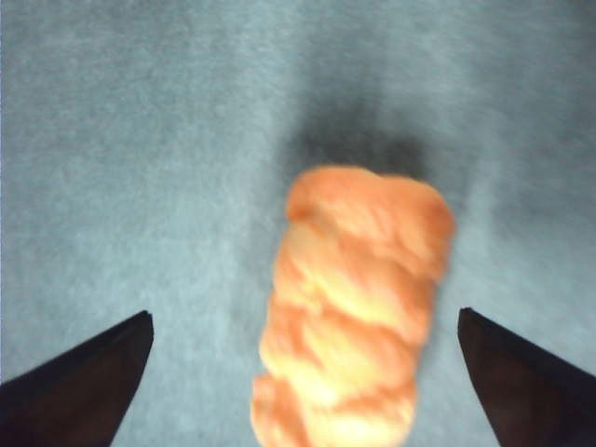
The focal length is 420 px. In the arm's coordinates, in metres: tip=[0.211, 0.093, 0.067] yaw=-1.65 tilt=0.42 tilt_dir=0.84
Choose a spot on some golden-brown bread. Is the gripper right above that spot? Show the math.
Golden-brown bread: pixel (358, 308)
Spot straight below the gripper: (315, 315)
Gap right in the image ~ 0.013 m
Gap up in the image ~ 0.003 m
Image right, in the arm's axes = (cos(yaw), sin(yaw)) = (cos(-1.65), sin(-1.65)) = (-0.079, -0.997)
Image up, in the arm's axes = (-sin(yaw), cos(yaw)) = (0.997, -0.079)
Move = gap right * image right + gap up * image up = 0.013 * (-0.079, -0.997) + 0.003 * (0.997, -0.079) = (0.002, -0.013) m
Goal = tip + move = (0.211, 0.093) + (0.002, -0.013) = (0.213, 0.080) m
Distance to move = sqrt(0.002**2 + (-0.013)**2) = 0.013 m
Lined up (within 0.02 m)? 0.013 < 0.02, so yes
